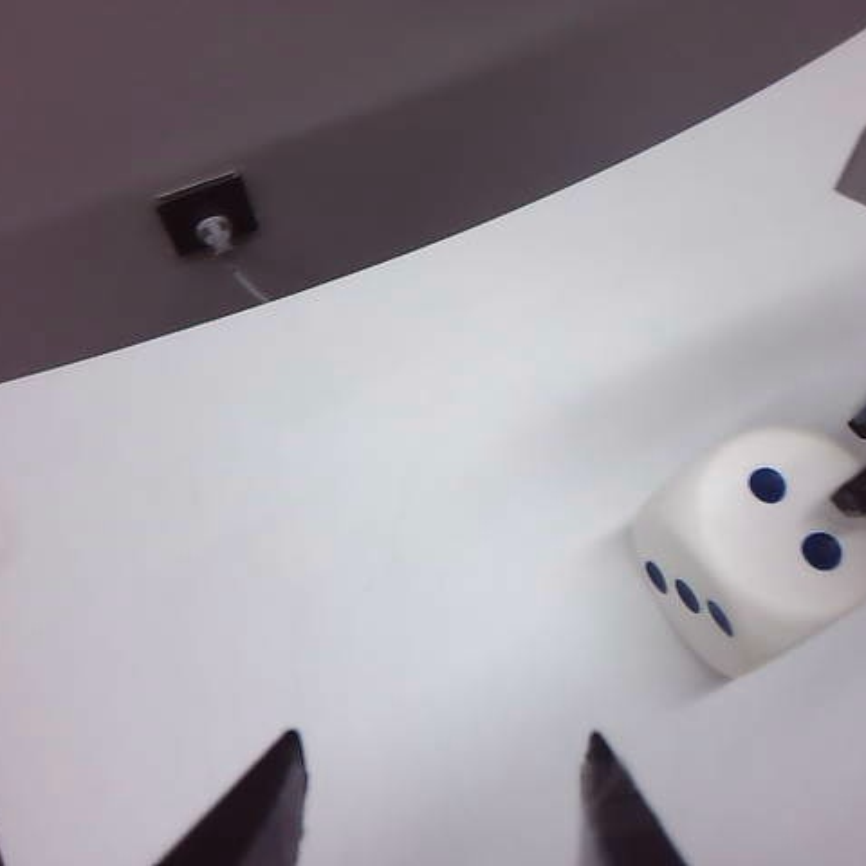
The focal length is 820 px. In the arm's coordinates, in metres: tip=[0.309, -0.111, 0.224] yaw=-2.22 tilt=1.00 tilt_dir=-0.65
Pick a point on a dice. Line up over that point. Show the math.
Dice: at (749, 554)
Going straight down, the gripper lands at: (486, 848)
Gap right in the image ≈ 0.096 m
Gap up in the image ≈ 0.100 m
Image right, in the arm's axes = (cos(yaw), sin(yaw)) = (cos(-2.22), sin(-2.22)) = (-0.605, -0.797)
Image up, in the arm's axes = (-sin(yaw), cos(yaw)) = (0.797, -0.605)
Move = gap right × image right + gap up × image up = 0.096 × (-0.605, -0.797) + 0.100 × (0.797, -0.605) = (0.022, -0.137) m
Target = tip + move = (0.309, -0.111) + (0.022, -0.137) = (0.331, -0.248) m
Length of the move = √(0.022² + (-0.137)²) = 0.139 m
Lined up before moving (within 0.02 m)? 0.139 ≥ 0.02, so no
